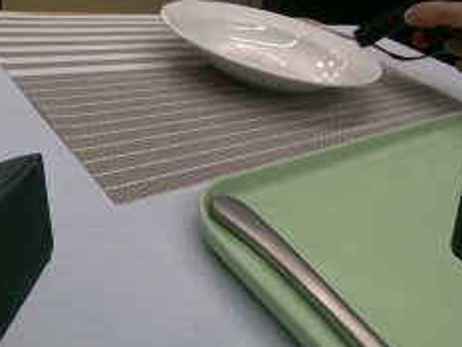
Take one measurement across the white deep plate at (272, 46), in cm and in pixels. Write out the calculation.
True span ≈ 19.1 cm
Edge pixels: (165, 23), (378, 79)
Span in pixels = √((378 - 165)² + (79 - 23)²) = 220 px
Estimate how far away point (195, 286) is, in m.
0.18
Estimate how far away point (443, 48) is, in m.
0.46
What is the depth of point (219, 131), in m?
0.30
